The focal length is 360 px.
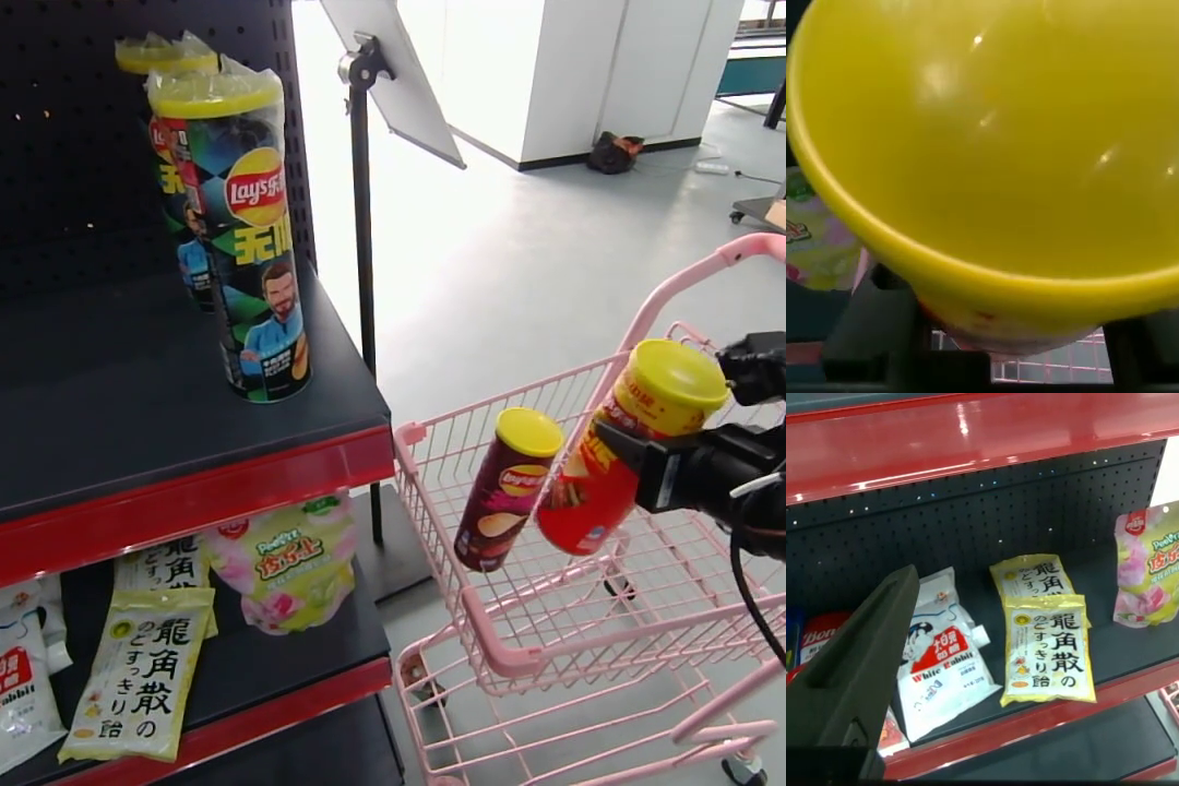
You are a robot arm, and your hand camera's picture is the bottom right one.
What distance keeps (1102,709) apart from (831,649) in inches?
19.85

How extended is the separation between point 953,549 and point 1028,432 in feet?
1.47

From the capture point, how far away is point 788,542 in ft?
1.87

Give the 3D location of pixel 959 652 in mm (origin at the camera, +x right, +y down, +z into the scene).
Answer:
(-32, 91, 528)

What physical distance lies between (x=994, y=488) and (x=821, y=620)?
369 millimetres

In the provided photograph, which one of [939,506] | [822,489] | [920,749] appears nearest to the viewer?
[822,489]

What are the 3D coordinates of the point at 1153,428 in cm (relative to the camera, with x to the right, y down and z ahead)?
(10.5, -10.0, 20.9)

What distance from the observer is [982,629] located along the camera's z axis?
1.862ft

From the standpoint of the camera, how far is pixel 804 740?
0.07 metres

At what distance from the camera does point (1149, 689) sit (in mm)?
527

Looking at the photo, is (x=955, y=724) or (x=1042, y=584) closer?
(x=955, y=724)

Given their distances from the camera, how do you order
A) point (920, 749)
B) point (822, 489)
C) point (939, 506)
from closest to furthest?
point (822, 489)
point (920, 749)
point (939, 506)

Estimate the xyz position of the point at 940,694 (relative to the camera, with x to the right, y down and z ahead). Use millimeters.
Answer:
(-56, 145, 502)

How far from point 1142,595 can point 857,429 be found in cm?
45.6

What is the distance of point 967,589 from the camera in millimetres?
661

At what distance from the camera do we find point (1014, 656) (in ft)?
1.73

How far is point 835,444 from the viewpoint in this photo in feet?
0.63

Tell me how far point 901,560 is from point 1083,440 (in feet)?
1.54

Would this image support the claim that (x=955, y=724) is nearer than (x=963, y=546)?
Yes

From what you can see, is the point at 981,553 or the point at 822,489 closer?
the point at 822,489

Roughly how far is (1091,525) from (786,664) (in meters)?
0.56

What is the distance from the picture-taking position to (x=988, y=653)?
56.0 cm

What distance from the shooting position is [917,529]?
0.60 m
